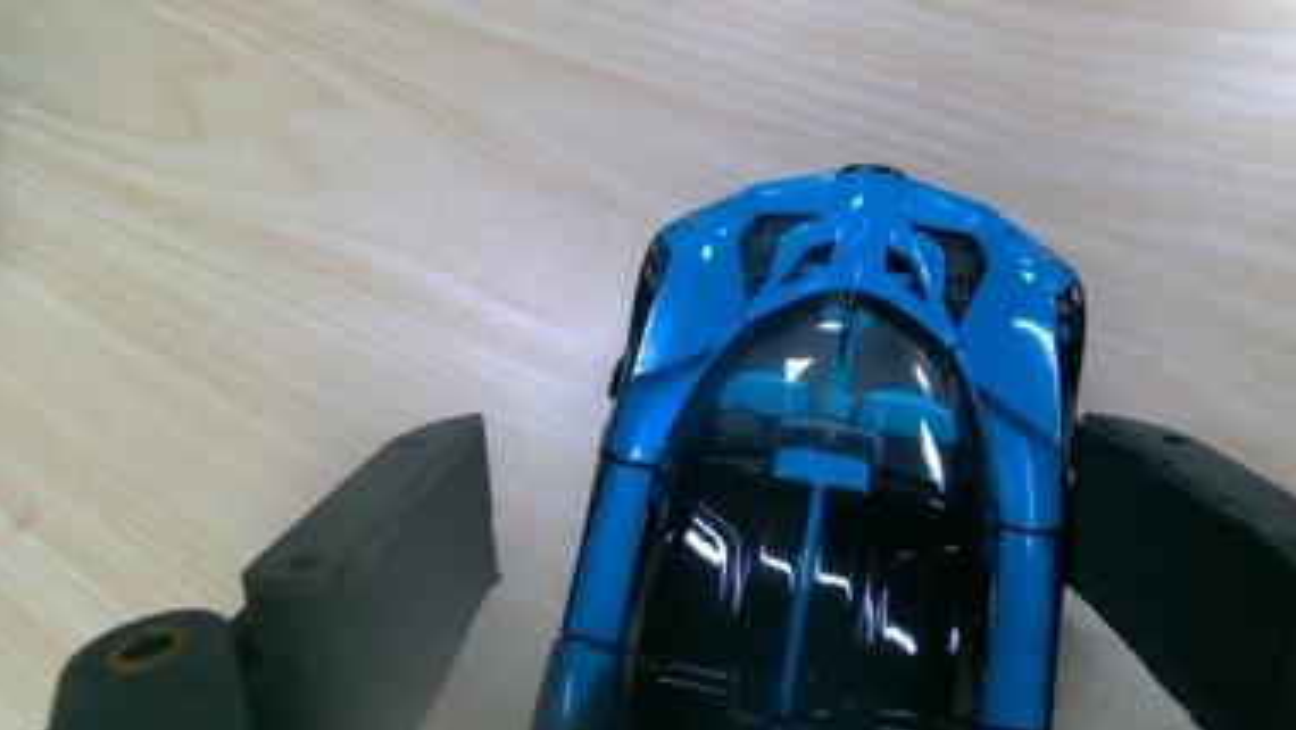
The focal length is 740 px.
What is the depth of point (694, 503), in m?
0.08
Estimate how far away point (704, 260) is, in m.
0.09
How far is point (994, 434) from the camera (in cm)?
8.4
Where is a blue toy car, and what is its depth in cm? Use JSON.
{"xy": [799, 666], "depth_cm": 7.5}
